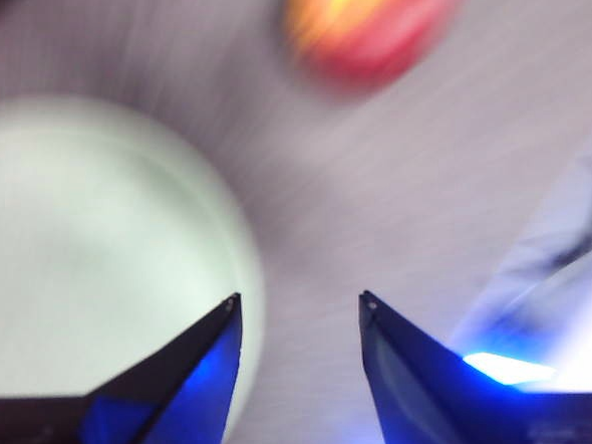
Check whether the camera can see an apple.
yes
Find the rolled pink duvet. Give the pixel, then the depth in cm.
not visible
